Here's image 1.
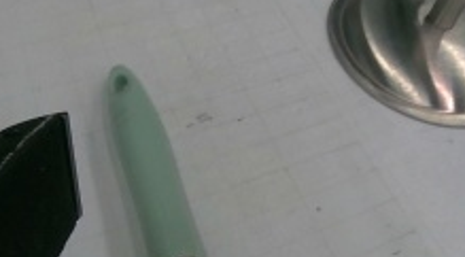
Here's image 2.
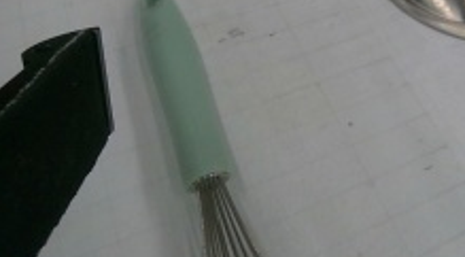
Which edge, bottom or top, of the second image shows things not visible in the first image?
Bottom.

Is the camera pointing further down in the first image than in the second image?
No.

